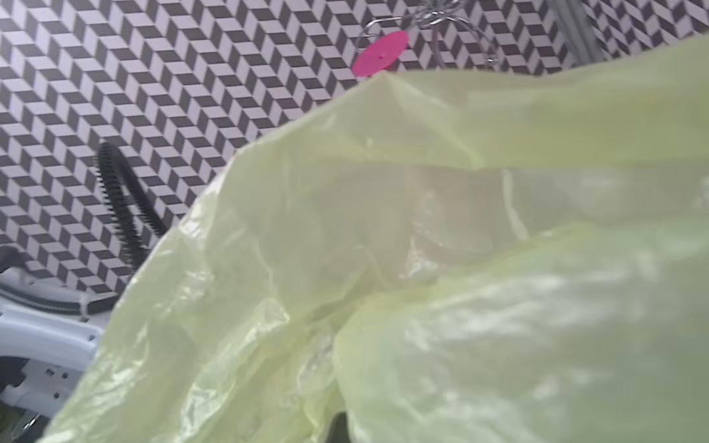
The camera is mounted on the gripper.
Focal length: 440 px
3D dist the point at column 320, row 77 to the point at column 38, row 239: 527mm
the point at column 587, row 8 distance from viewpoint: 677mm
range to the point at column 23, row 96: 594mm
